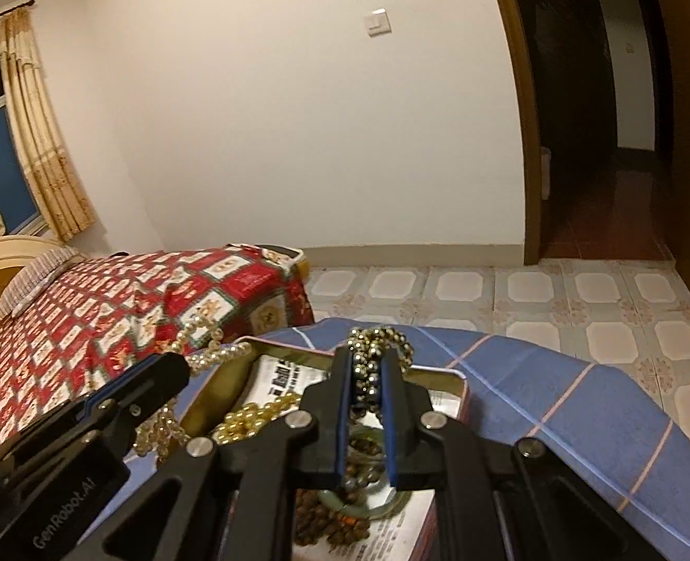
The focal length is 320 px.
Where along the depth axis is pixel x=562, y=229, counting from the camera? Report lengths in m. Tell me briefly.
The depth of pixel x=562, y=229 is 1.34 meters.
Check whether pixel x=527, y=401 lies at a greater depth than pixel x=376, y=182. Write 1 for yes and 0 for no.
0
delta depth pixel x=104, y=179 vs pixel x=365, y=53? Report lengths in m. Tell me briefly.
The camera's distance to pixel x=104, y=179 is greater than its distance to pixel x=365, y=53 by 0.73 meters.
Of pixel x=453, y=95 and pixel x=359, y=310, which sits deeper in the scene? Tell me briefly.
Of pixel x=453, y=95 and pixel x=359, y=310, the more remote from the camera is pixel x=359, y=310.
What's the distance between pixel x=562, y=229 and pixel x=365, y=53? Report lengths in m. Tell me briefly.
Measured in 3D, the distance from pixel x=562, y=229 to pixel x=365, y=53 is 1.24 meters.
